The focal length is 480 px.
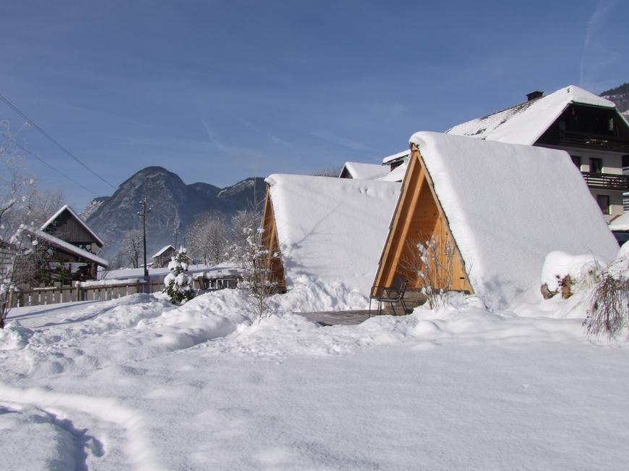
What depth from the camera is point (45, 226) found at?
1061 inches

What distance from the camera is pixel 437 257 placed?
875 centimetres

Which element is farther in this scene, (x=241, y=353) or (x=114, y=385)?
(x=241, y=353)

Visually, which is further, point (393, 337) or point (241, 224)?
point (241, 224)

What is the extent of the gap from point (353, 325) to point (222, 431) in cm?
450

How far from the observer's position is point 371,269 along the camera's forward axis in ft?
42.7

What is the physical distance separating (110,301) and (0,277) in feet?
14.4

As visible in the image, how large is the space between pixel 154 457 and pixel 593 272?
640cm

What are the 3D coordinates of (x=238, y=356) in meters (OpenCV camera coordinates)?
(-0.94, 1.50, 5.94)

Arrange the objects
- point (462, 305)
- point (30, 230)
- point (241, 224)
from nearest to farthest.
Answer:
point (462, 305) → point (30, 230) → point (241, 224)

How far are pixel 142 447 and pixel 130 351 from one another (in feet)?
13.4

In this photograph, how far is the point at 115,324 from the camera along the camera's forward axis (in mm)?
10942

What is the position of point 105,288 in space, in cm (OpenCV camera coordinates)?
(-790, 199, 1824)

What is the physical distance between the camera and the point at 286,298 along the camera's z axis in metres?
11.5

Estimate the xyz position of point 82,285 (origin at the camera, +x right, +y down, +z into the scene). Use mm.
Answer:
(-11319, 2462, 23510)

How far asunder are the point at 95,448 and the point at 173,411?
61cm

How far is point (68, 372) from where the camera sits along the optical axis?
6153 mm

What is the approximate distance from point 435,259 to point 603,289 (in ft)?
10.1

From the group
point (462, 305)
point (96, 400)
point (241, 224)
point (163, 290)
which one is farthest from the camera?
point (241, 224)

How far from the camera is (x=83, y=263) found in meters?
28.9

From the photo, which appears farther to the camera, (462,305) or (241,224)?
(241,224)

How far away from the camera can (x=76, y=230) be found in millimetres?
35588

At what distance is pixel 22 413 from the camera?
4.54m
